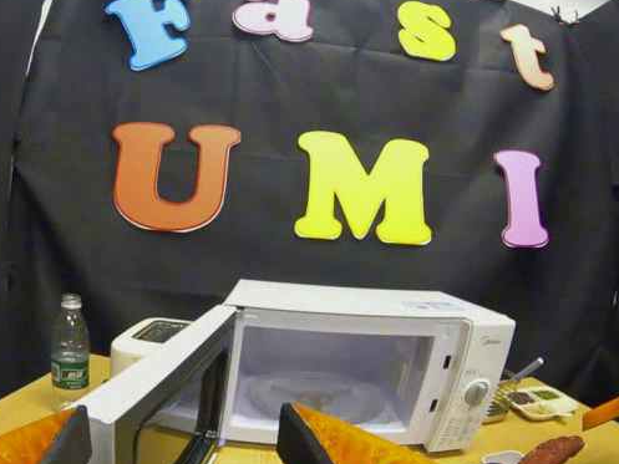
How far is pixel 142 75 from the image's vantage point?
0.905 metres

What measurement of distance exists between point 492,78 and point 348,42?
44.8 centimetres

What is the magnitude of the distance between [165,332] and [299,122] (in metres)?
0.671

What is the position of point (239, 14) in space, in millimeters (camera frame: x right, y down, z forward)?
(-153, -708, 974)

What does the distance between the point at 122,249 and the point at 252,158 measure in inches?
15.74

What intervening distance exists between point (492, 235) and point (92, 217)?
1.007 m

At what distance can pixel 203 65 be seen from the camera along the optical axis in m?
0.942

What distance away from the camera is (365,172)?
0.992 m

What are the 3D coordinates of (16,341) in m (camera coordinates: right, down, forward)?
(-0.701, 0.318, 0.750)

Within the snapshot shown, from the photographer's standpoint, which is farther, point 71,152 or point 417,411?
point 71,152

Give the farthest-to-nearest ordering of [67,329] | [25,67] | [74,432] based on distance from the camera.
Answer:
1. [25,67]
2. [67,329]
3. [74,432]

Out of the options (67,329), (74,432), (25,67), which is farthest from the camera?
(25,67)

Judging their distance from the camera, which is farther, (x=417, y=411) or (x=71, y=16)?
(x=71, y=16)

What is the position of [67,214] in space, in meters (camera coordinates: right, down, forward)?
(-0.562, -0.050, 0.809)

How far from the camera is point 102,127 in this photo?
0.867 meters

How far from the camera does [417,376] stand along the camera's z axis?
51.7 centimetres

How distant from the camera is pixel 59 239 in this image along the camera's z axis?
0.799 metres

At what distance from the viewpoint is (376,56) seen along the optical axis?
3.359ft

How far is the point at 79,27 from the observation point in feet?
2.814

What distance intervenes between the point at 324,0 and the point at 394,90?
38.4cm

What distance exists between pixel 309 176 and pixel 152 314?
534mm

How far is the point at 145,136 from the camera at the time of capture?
34.93 inches

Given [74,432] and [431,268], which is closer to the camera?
[74,432]
